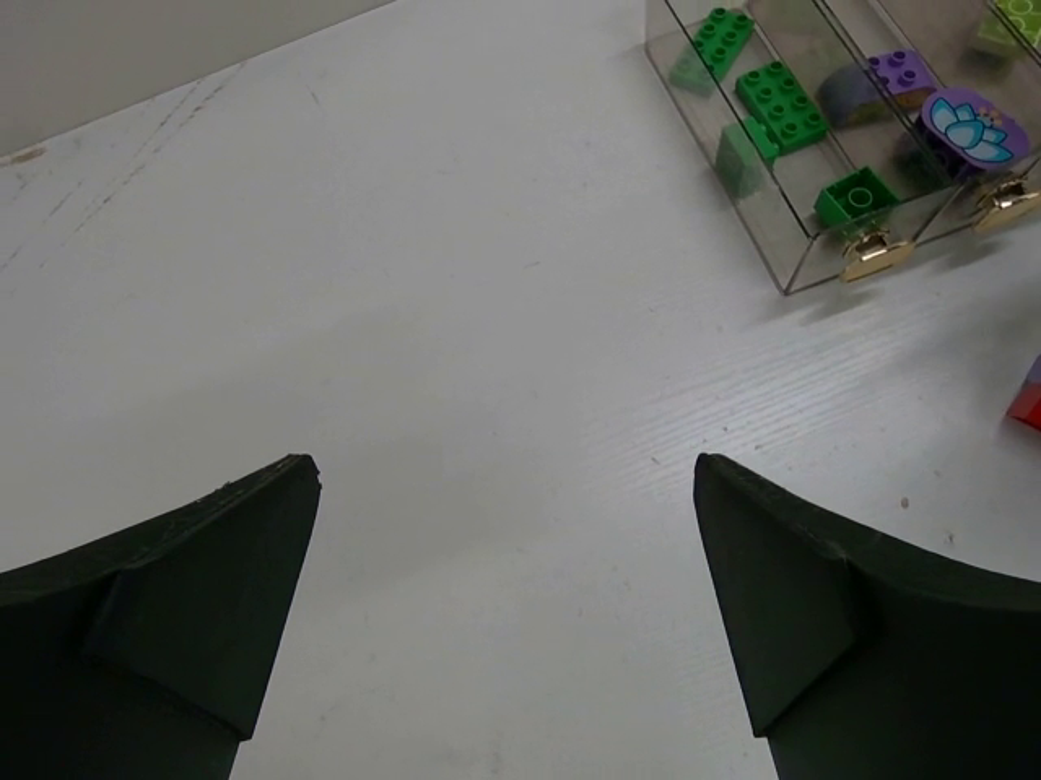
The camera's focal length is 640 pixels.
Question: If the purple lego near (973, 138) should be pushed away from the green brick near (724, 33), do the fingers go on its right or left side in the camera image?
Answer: left

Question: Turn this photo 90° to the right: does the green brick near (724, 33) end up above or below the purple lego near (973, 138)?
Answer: above

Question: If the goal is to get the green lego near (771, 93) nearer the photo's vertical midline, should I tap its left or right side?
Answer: right

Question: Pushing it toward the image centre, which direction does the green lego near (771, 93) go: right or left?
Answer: left

